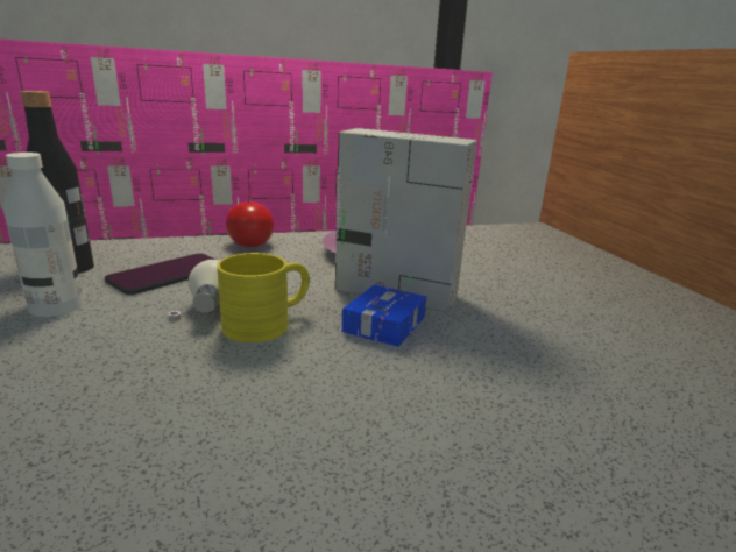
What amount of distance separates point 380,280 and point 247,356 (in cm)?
21.6

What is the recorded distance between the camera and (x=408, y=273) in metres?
0.655

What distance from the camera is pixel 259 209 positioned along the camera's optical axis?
82.9cm

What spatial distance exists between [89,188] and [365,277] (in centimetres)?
76.2

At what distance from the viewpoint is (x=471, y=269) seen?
2.645 ft

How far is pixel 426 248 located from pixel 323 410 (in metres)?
0.265

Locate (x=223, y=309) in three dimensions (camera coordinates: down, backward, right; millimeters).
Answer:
(36, -557, -157)

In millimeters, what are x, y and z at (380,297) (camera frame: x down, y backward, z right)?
(26, -612, 15)

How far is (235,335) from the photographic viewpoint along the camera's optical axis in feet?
1.827

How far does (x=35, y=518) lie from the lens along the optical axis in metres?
0.330

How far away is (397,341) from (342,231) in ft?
0.599

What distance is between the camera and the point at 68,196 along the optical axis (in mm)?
680

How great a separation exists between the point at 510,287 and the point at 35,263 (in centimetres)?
59.9

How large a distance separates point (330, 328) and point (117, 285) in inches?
11.47

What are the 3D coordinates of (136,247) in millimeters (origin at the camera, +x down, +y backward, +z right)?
(-45, -827, -368)

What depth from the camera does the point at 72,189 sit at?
2.244ft

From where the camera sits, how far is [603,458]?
40.5 cm

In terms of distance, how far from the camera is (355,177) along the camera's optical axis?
0.639 metres
